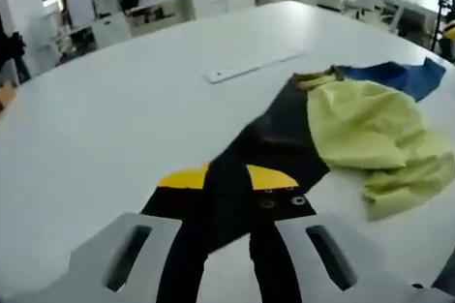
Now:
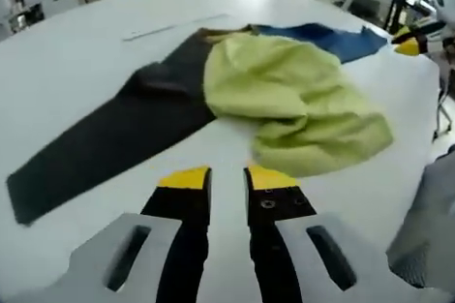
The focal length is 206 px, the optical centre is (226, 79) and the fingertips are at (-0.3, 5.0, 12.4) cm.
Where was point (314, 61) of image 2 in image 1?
[403, 108]
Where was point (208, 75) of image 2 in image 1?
[314, 127]
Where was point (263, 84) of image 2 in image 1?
[363, 133]
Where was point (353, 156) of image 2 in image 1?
[431, 191]
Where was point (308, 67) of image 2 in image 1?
[399, 114]
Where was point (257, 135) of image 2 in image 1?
[366, 184]
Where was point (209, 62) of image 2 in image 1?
[310, 111]
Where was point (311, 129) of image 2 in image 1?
[405, 173]
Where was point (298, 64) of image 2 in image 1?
[392, 112]
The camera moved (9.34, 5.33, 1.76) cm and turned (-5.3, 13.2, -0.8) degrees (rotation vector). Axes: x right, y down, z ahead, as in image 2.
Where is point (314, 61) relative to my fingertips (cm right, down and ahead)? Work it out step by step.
Same point in image 1: (403, 108)
Lens distortion: too large to triangulate
Estimated depth ≈ 28.2 cm
Right of the camera ≈ 12.9 cm
Down from the camera ≈ -2.7 cm
Offset = (right, down, depth) - fingertips = (12.9, -2.7, 28.2) - (-0.3, 5.0, 12.4) = (13.2, -7.7, 15.8) cm
Would the fingertips close on that exact spot? no
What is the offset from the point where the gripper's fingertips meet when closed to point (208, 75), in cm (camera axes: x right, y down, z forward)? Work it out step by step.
Same point in image 1: (314, 127)
Lens distortion: too large to triangulate
Estimated depth ≈ 30.9 cm
Right of the camera = (x - centre x) × depth / focal length = (208 - 226) × 30.9 / 206 = -2.7 cm
Down from the camera = (y - centre y) × depth / focal length = (75 - 79) × 30.9 / 206 = -0.6 cm
Offset = (right, down, depth) - fingertips = (-2.7, -0.6, 30.9) - (-0.3, 5.0, 12.4) = (-2.4, -5.6, 18.5) cm
Would the fingertips close on that exact spot? no
